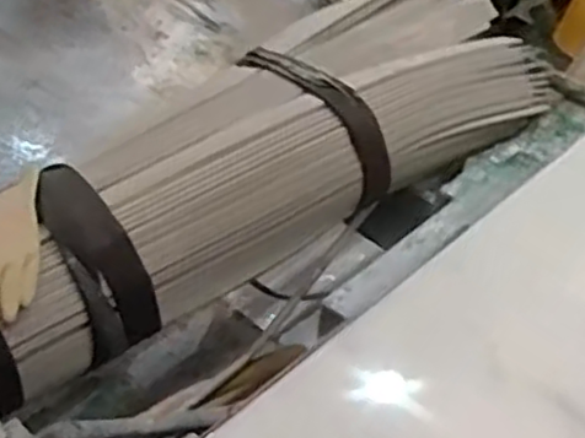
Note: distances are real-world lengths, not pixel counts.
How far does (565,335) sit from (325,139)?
0.403 metres

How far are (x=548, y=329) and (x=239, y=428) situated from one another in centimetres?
34.3

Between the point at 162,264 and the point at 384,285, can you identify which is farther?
the point at 162,264

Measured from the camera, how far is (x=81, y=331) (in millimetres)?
973

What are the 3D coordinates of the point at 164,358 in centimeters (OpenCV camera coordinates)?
(-19.2, 21.0, 125.6)

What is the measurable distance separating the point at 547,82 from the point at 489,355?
1.861 feet

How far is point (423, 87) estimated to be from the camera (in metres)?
1.214

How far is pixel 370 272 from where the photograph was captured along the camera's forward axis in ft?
3.003

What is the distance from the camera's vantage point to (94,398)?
104.1 cm

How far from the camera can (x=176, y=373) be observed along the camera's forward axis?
125.7 centimetres

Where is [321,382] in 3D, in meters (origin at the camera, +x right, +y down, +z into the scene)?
(0.026, 0.151, 0.784)

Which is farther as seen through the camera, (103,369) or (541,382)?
(103,369)

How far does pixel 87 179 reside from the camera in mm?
1060

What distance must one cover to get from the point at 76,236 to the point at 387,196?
0.442 metres

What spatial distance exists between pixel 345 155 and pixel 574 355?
0.402 metres

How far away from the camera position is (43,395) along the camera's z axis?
3.374 ft

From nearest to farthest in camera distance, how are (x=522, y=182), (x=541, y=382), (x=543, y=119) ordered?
(x=541, y=382) → (x=522, y=182) → (x=543, y=119)

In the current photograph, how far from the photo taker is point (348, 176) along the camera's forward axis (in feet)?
3.723

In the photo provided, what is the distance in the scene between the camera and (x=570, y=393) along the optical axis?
0.832 m

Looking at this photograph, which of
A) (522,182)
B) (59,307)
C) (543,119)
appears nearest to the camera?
(59,307)

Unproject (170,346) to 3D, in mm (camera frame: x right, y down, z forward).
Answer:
(-185, 194, 1272)

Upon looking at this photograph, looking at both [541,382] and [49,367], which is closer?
[541,382]

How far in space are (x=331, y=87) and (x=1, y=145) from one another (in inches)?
49.63
